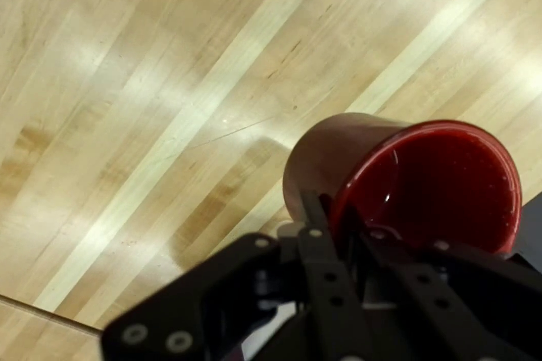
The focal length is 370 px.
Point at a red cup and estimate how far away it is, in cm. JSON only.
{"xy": [425, 178], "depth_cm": 20.8}
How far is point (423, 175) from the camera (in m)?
0.209
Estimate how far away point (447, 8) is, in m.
0.339
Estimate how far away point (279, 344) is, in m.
0.083
